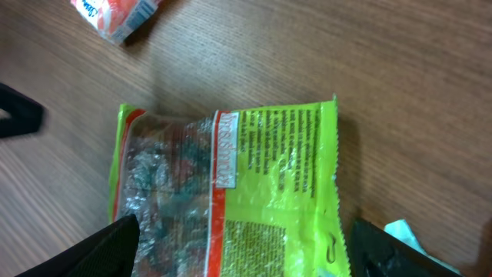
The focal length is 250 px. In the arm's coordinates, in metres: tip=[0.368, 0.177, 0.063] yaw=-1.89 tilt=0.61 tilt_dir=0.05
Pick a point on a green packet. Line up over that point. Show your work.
Green packet: at (240, 165)
Going straight down, the gripper lands at: (262, 212)
Gap right in the image: about -0.013 m
Gap up in the image: about 0.026 m
Image right, in the arm's axes = (cos(yaw), sin(yaw)) = (cos(-1.89), sin(-1.89)) = (-0.314, -0.949)
Image up, in the arm's axes = (-sin(yaw), cos(yaw)) = (0.949, -0.314)
Move = gap right * image right + gap up * image up = -0.013 * (-0.314, -0.949) + 0.026 * (0.949, -0.314) = (0.029, 0.004) m
Target = tip + move = (0.368, 0.177) + (0.029, 0.004) = (0.397, 0.181) m
Length of the move = sqrt(0.029^2 + 0.004^2) = 0.029 m
Lined up before the move (within 0.02 m)? 0.029 >= 0.02, so no
